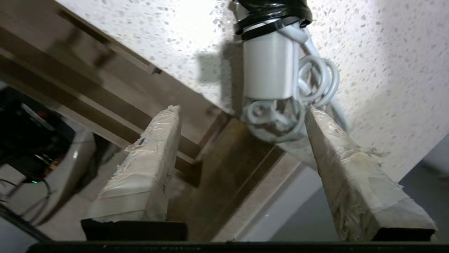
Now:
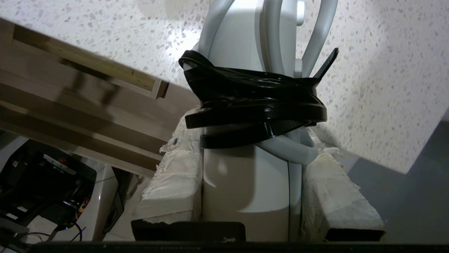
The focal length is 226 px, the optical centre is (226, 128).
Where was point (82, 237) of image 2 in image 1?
[49, 196]
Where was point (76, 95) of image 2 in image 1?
[68, 51]
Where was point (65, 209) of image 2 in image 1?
[36, 162]
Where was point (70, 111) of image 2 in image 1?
[59, 66]
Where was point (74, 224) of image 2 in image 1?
[43, 180]
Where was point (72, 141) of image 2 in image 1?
[56, 98]
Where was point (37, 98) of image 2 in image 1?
[26, 44]
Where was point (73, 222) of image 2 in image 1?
[42, 177]
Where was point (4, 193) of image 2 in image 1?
out of view
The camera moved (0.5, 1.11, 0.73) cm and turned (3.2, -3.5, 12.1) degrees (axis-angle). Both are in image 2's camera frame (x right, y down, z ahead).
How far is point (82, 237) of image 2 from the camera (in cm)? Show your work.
In image 1: (49, 196)
Lens distortion: small
Without the rotation = (49, 196) rotated by (-3.2, 3.5, -12.1) degrees = (85, 240)
Shift in x = 85 - 82 = 3 px, too small to triangulate
Estimated depth ≈ 87.8 cm
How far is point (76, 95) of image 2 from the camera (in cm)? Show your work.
In image 1: (68, 51)
Lens distortion: small
Without the rotation = (68, 51) rotated by (-3.2, 3.5, -12.1) degrees = (79, 99)
Shift in y = 99 - 95 = 4 px, too small to triangulate
Estimated depth ≈ 75.6 cm
